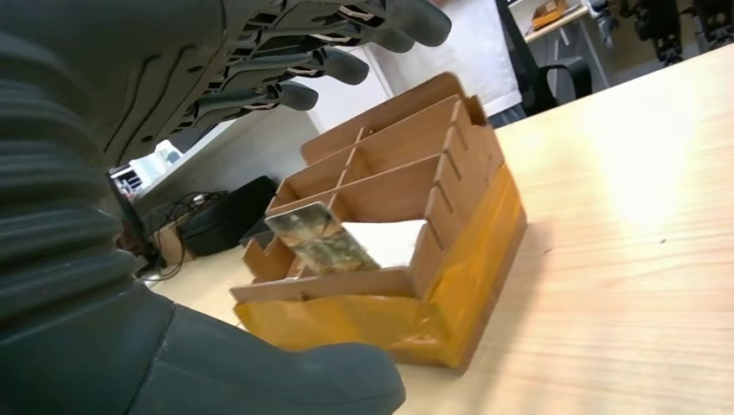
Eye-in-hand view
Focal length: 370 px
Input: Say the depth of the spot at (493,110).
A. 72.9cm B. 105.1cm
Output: A. 72.9cm
